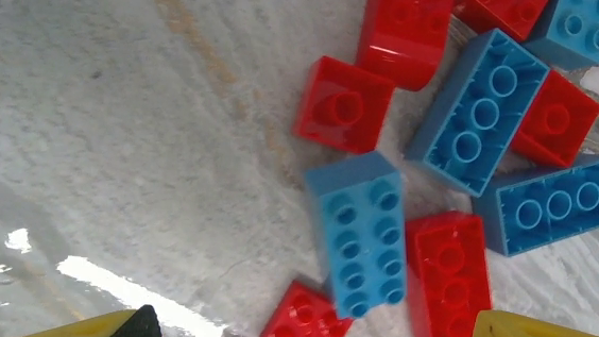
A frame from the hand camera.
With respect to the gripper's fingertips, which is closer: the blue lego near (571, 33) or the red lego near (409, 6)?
The red lego
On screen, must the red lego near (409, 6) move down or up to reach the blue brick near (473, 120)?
Down
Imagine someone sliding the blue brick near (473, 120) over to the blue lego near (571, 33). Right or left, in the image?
Right
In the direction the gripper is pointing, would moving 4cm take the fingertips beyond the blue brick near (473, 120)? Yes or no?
No
